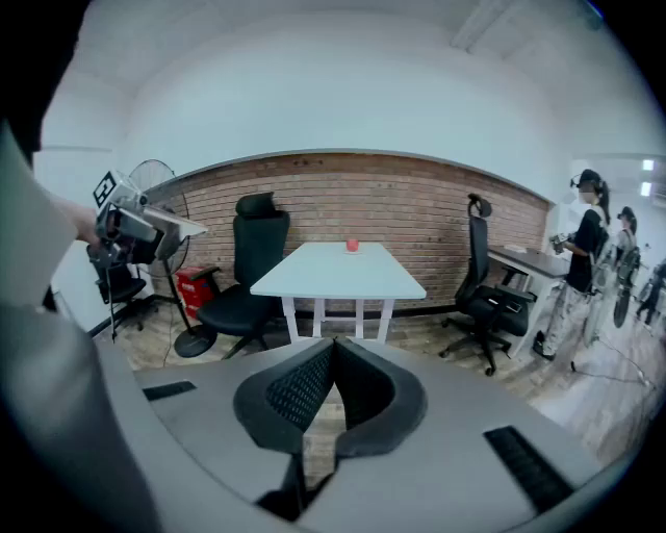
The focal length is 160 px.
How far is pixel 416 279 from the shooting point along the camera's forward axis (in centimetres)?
140.3

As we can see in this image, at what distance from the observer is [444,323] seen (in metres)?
1.32

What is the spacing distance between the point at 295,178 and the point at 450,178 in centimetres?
133.3

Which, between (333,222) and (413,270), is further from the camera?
(413,270)

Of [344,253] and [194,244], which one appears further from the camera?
[194,244]

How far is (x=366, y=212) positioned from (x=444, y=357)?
133.8 cm

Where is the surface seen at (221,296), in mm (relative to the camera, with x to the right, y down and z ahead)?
(-848, 248, 1013)

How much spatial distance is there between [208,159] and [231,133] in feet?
0.95

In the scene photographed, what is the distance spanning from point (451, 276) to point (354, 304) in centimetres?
104.0

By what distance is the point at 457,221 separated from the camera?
1217 millimetres

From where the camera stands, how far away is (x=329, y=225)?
1263 mm

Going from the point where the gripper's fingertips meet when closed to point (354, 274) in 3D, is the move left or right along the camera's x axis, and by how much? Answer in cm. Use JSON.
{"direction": "right", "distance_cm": 9.1}

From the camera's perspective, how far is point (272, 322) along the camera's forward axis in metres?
1.46

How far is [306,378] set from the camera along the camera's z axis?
0.227 feet

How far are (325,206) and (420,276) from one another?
108.8 centimetres

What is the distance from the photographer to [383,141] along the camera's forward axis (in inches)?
36.37

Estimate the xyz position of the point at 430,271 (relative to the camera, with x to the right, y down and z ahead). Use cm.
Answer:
(92.1, 7.8, 137.5)

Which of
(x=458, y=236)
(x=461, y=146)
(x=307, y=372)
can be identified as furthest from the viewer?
(x=458, y=236)

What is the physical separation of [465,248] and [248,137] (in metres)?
2.15

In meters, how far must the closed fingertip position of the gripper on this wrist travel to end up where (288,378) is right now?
0.05

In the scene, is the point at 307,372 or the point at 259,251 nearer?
the point at 307,372

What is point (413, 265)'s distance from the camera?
136.0 cm

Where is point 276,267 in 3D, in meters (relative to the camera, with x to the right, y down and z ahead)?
(-0.286, 0.019, 0.742)

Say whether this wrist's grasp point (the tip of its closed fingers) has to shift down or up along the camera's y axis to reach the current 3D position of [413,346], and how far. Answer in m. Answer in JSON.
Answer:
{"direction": "down", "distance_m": 0.667}

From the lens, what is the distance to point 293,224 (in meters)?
1.26

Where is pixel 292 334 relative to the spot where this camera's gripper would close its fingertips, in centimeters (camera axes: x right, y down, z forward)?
(-16.5, 24.3, 49.7)

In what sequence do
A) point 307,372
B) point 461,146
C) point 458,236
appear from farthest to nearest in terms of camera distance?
point 458,236
point 461,146
point 307,372
